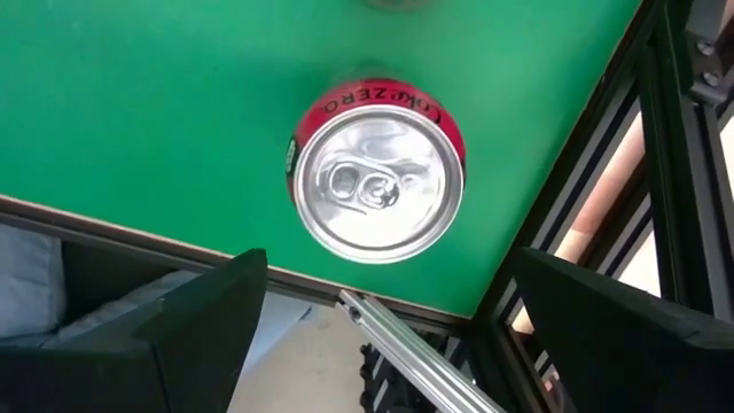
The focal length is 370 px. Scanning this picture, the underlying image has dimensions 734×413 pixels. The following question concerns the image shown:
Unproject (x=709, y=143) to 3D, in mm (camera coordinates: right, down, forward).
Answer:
(159, -27, 169)

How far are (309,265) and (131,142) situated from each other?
5.73 inches

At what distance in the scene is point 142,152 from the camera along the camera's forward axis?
0.793 feet

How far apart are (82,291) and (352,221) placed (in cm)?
63.9

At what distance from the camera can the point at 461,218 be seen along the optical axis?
26.4 cm

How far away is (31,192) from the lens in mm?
253

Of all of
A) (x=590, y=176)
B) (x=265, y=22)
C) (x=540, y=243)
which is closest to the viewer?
(x=265, y=22)

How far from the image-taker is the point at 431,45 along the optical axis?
21.4 centimetres

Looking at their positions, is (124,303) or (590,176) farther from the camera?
(124,303)

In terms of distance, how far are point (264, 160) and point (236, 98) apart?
0.137 feet

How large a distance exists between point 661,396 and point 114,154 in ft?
0.944

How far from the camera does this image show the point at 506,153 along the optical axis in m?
0.242

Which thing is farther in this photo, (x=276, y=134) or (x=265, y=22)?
(x=276, y=134)

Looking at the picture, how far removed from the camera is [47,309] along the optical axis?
0.523 metres

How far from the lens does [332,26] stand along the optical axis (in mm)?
210

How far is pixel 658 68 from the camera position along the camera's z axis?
0.631 feet

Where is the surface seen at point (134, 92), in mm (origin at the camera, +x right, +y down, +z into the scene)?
(-140, -68, 225)

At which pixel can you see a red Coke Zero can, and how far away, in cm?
[376, 170], 12.1 cm
